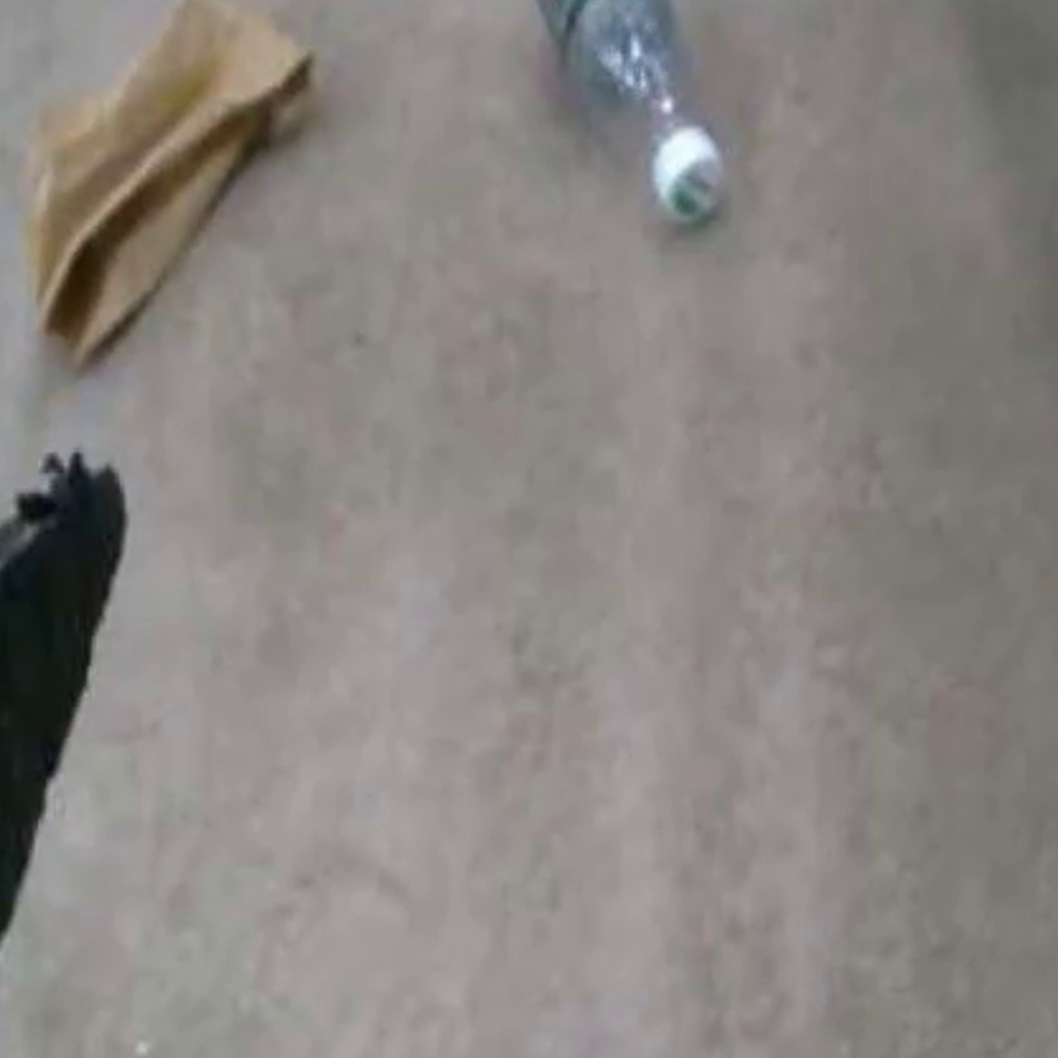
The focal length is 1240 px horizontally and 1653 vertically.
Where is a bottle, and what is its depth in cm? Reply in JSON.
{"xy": [619, 31], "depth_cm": 62.0}
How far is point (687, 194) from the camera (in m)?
0.594
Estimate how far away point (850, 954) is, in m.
0.420
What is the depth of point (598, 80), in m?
0.634
